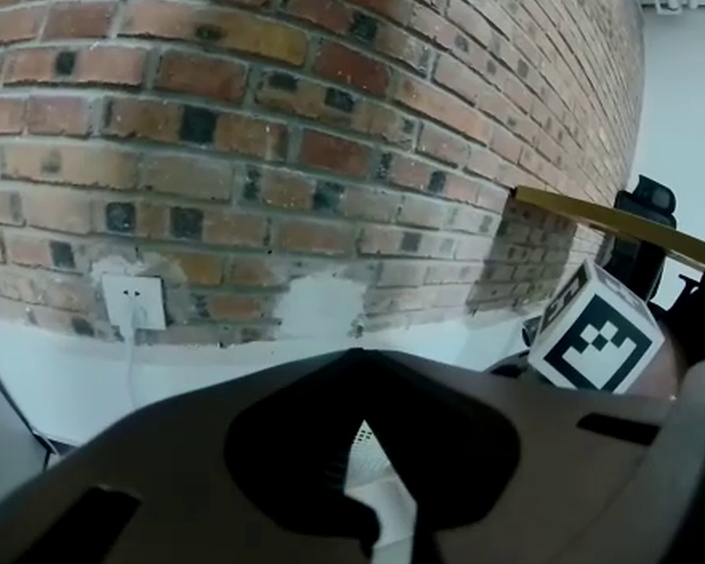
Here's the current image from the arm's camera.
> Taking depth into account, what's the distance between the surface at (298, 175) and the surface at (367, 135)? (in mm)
113 millimeters
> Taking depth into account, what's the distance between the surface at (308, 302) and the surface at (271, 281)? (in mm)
74 millimeters
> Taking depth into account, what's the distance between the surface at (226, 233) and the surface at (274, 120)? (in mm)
156 millimeters
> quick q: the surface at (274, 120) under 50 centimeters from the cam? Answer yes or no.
Yes
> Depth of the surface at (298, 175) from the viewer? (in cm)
29.0 centimeters
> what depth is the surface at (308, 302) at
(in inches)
15.8 inches
